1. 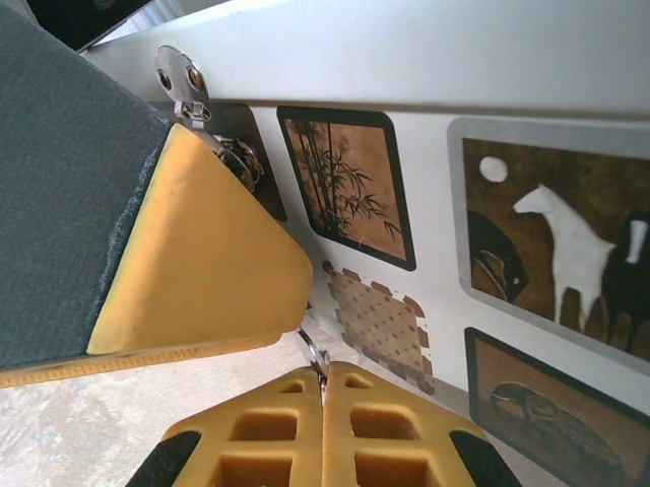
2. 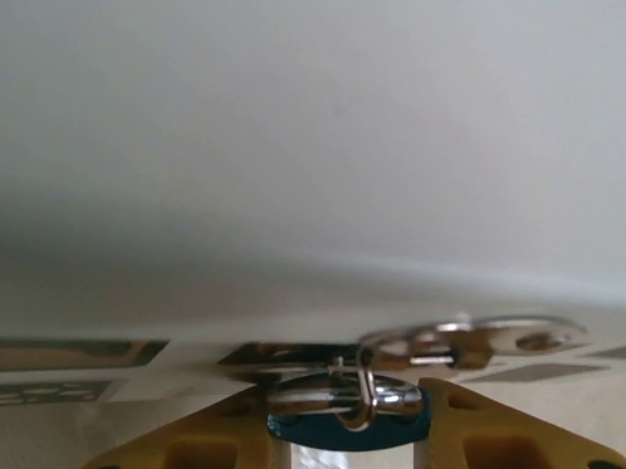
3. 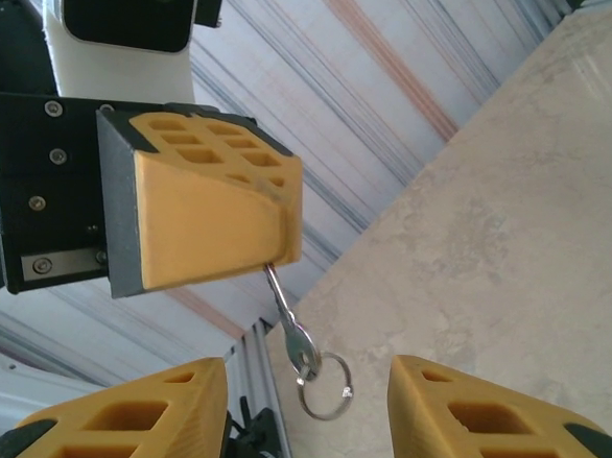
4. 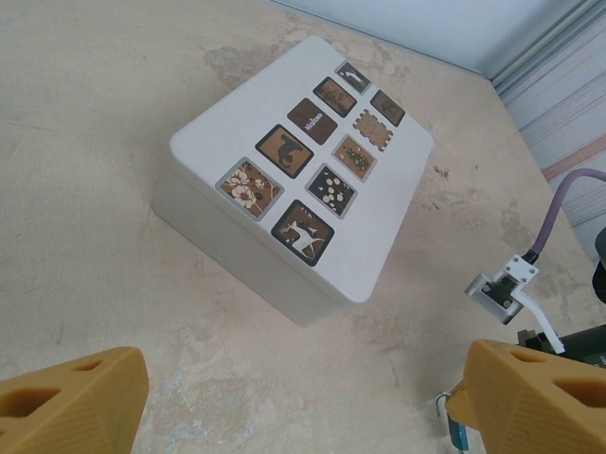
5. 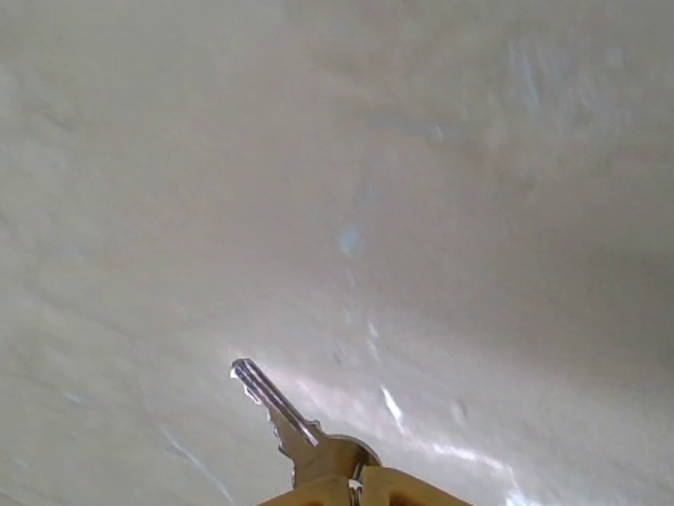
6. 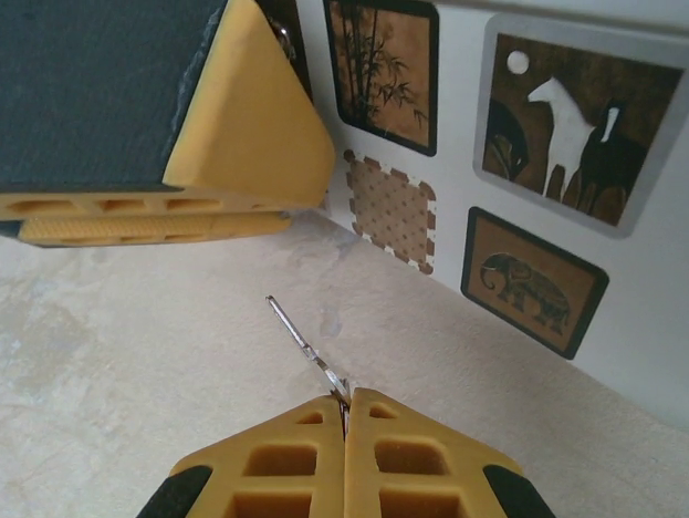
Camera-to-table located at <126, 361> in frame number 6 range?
199mm

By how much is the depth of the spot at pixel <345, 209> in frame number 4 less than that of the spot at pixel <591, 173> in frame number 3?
116mm

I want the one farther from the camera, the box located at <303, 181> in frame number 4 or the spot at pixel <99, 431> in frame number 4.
the box located at <303, 181> in frame number 4

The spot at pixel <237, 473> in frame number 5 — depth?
182mm

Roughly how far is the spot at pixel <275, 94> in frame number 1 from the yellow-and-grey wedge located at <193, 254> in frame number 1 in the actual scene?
30mm

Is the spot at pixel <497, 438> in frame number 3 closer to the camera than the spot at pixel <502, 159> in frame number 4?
yes

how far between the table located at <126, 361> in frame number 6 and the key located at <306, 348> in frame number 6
88mm

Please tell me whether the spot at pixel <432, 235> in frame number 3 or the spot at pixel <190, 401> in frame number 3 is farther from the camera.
the spot at pixel <432, 235> in frame number 3

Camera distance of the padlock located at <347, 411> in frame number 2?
73mm

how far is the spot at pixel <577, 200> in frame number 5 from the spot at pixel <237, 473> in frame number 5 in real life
120mm

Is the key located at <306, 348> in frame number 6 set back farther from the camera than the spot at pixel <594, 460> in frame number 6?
yes

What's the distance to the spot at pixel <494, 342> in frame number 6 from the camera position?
159mm

